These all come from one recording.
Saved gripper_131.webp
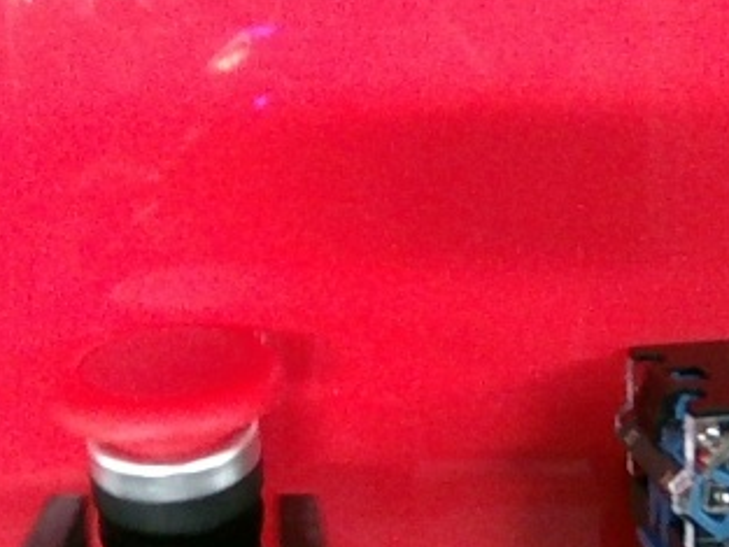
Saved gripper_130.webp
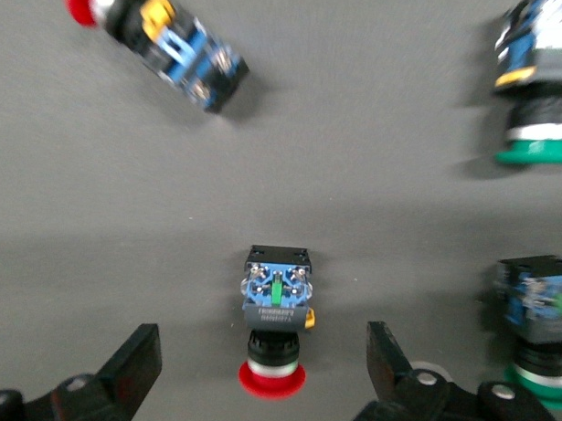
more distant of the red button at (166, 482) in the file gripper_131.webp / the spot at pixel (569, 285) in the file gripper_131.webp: spot at pixel (569, 285) in the file gripper_131.webp
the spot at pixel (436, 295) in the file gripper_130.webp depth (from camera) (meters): 0.211
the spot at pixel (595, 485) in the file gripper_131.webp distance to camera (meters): 0.182
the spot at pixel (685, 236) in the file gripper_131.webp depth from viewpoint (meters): 0.169
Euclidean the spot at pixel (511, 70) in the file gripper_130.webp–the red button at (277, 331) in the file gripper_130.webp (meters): 0.176
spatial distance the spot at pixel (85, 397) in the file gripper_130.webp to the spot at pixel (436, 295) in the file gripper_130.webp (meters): 0.186
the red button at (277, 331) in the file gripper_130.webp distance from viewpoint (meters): 0.178
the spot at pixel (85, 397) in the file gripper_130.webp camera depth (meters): 0.101
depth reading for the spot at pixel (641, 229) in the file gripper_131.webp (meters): 0.168
